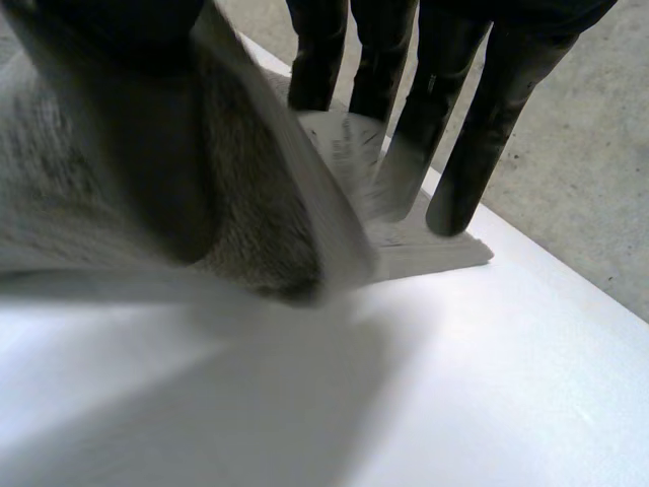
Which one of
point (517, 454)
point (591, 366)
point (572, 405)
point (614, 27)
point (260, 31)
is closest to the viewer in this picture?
point (517, 454)

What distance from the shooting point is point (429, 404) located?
0.649ft

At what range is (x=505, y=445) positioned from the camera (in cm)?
19.6

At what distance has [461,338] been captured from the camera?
250 mm

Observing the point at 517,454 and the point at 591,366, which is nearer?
the point at 517,454

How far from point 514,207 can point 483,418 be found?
420mm

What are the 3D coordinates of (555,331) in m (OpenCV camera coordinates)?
(0.182, 0.071, 0.308)

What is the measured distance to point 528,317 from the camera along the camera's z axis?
309 mm

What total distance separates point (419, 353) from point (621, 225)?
0.423 meters

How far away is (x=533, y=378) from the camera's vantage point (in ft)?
0.811

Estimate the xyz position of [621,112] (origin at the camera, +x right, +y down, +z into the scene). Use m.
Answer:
(0.360, -0.154, 0.474)

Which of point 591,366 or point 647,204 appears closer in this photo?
point 591,366

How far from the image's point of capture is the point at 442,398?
204 mm

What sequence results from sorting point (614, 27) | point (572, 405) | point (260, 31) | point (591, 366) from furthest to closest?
point (260, 31) > point (614, 27) > point (591, 366) > point (572, 405)

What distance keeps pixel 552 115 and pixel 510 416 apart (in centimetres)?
44.2

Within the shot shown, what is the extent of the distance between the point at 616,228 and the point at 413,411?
0.455 meters

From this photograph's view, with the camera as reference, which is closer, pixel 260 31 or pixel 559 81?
pixel 559 81

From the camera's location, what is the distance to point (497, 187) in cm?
56.4

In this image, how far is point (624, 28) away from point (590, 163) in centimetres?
15.5

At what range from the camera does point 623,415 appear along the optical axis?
0.258 meters

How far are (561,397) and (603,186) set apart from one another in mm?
364

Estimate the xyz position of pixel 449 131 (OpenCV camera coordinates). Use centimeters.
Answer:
(18.8, -15.9, 58.3)

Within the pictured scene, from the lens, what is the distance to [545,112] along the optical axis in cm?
51.7
